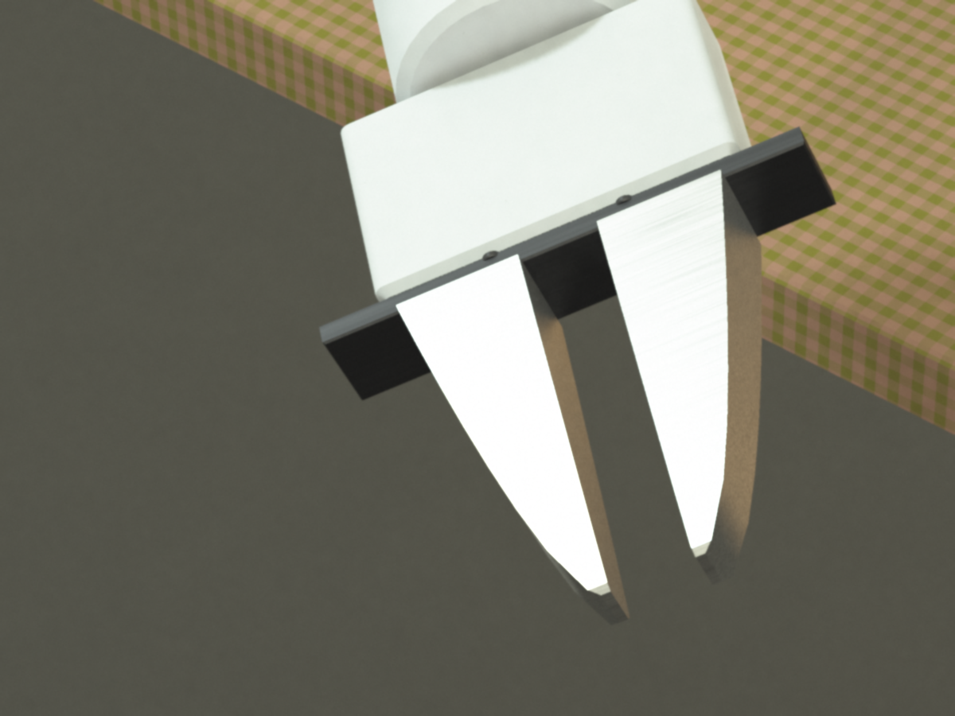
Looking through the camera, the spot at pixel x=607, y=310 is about 2.3 m away.
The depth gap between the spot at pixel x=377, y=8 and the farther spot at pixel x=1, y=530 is 1.1 m.
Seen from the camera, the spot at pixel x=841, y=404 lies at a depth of 2.2 m.
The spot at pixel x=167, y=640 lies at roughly 2.1 m from the camera.
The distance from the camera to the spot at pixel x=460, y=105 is 1.0 m.
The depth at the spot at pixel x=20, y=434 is 2.2 m.
